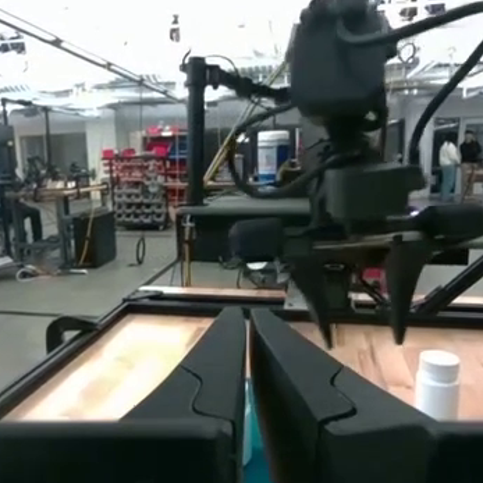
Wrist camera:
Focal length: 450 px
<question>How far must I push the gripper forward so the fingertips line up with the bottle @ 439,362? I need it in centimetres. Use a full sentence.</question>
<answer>Projected onto the approach axis, the distance from the fingertips to the bottle @ 439,362 comes to 28.1 centimetres.</answer>
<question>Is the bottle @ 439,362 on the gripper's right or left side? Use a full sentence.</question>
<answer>To grasp the bottle @ 439,362, the jaws have to slide right.</answer>
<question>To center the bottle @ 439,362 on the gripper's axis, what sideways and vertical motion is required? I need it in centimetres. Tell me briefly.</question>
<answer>You'd move 21.9 centimetres right and 20.0 centimetres down.</answer>
